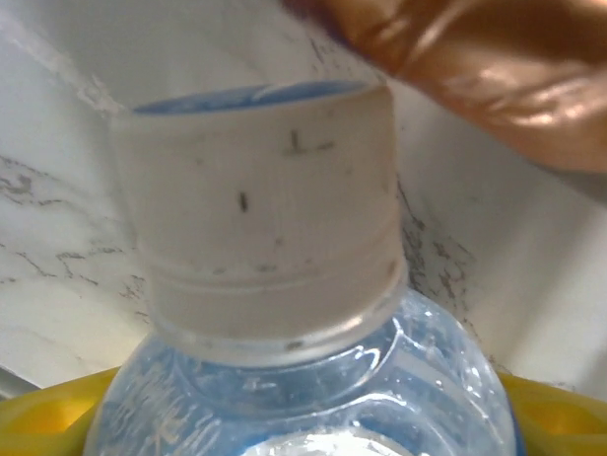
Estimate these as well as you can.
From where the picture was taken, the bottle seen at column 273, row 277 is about 6 cm away.
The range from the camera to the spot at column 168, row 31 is 7 cm.
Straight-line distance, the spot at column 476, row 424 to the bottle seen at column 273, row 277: 4 cm.
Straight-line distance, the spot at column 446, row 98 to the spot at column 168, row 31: 5 cm.
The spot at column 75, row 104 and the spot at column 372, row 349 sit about 7 cm from each other.
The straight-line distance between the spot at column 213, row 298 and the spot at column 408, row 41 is 5 cm.
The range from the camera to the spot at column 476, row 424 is 6 cm.
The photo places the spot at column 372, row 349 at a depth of 7 cm.
